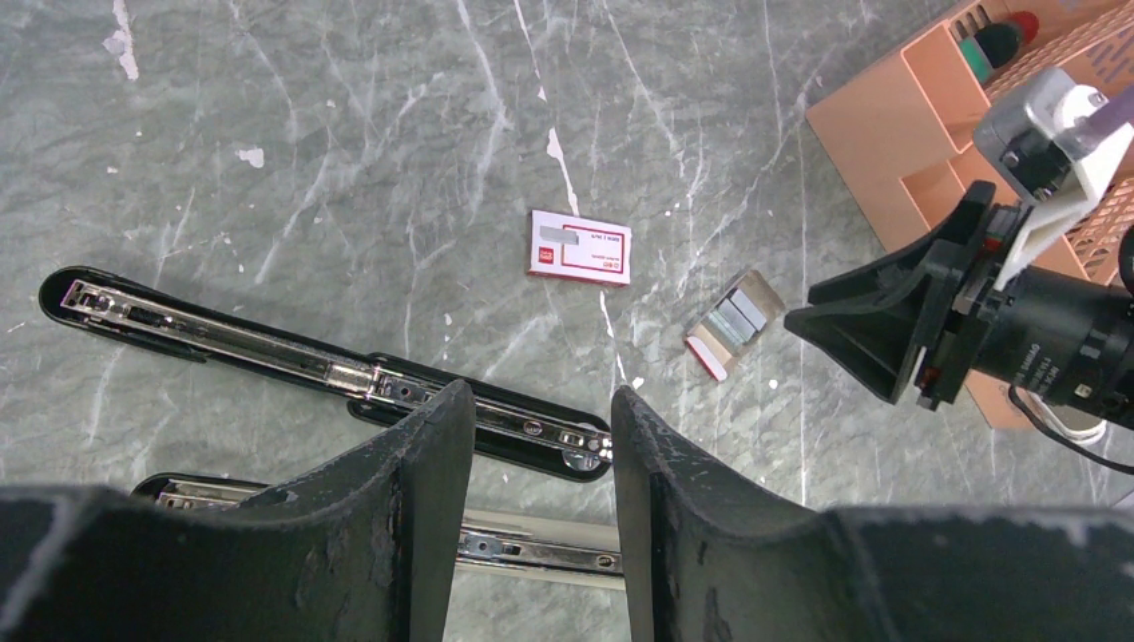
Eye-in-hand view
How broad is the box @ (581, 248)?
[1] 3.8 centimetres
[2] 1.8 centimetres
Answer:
1
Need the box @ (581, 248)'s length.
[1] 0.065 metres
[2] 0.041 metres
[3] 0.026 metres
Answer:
1
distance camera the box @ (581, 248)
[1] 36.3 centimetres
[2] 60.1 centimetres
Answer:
1
